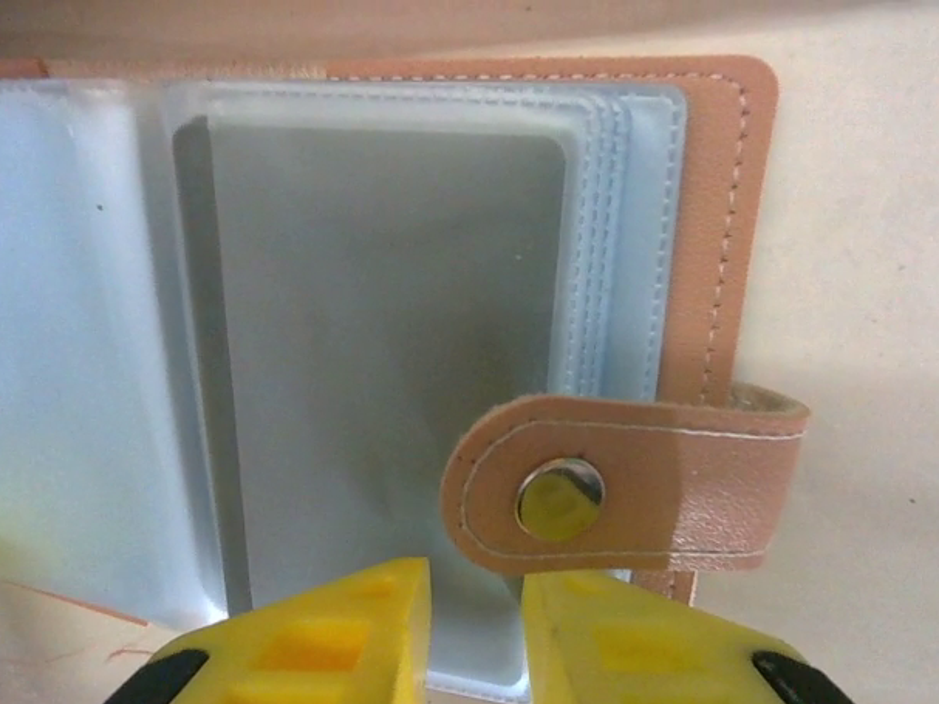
Horizontally, is the gripper to the left or right of the card holder at [707, 249] in the frame?
Options: right | left
=> left
Which way must the grey credit card at [384, 342] move to reach the card holder at [707, 249], left or right?
Options: left | right
=> right
